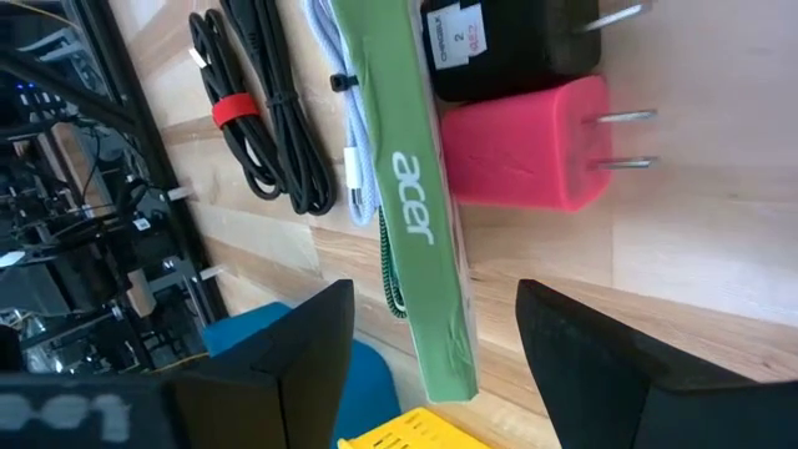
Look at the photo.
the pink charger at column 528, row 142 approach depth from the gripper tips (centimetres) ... 1.1
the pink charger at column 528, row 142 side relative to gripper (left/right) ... right
